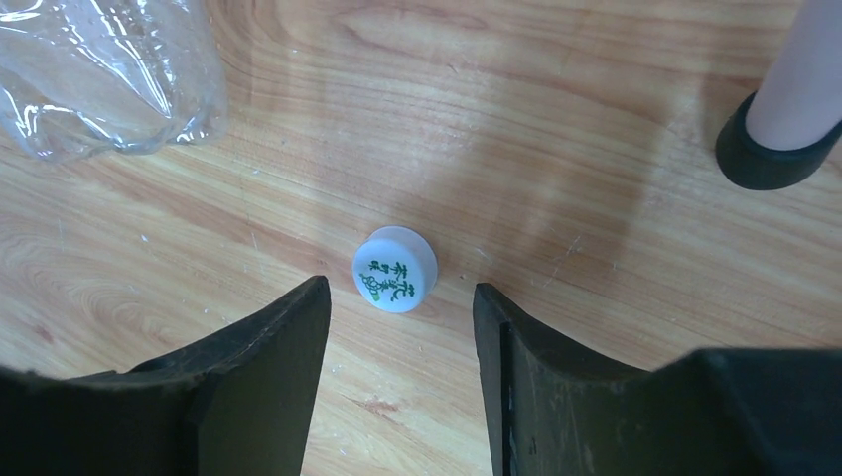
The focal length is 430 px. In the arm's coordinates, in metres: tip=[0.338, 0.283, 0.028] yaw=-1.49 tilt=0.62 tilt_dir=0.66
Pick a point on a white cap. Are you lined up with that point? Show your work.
White cap: at (395, 265)
Going straight down, the gripper lands at: (399, 287)
Offset right in the picture ≈ 0.000 m
Offset up in the picture ≈ 0.009 m
Picture right, in the arm's axes = (cos(yaw), sin(yaw)) = (cos(-1.49), sin(-1.49)) = (0.081, -0.997)
Picture up, in the arm's axes = (-sin(yaw), cos(yaw)) = (0.997, 0.081)
Move = offset right · picture right + offset up · picture up = 0.000 · (0.081, -0.997) + 0.009 · (0.997, 0.081) = (0.009, 0.001) m
Target = tip + move = (0.338, 0.283) + (0.009, 0.001) = (0.347, 0.284) m
Distance to move = √(0.009² + 0.001²) = 0.009 m
Lined up (within 0.02 m)? 0.009 < 0.02, so yes
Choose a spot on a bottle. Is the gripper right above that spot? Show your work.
Bottle: at (112, 76)
Going straight down, the gripper lands at: (399, 287)
Offset right in the picture ≈ -0.069 m
Offset up in the picture ≈ 0.071 m
Picture right, in the arm's axes = (cos(yaw), sin(yaw)) = (cos(-1.49), sin(-1.49)) = (0.081, -0.997)
Picture up, in the arm's axes = (-sin(yaw), cos(yaw)) = (0.997, 0.081)
Move = offset right · picture right + offset up · picture up = -0.069 · (0.081, -0.997) + 0.071 · (0.997, 0.081) = (0.065, 0.075) m
Target = tip + move = (0.338, 0.283) + (0.065, 0.075) = (0.403, 0.358) m
Distance to move = √(0.065² + 0.075²) = 0.099 m
Lined up (within 0.02 m)? 0.099 ≥ 0.02, so no
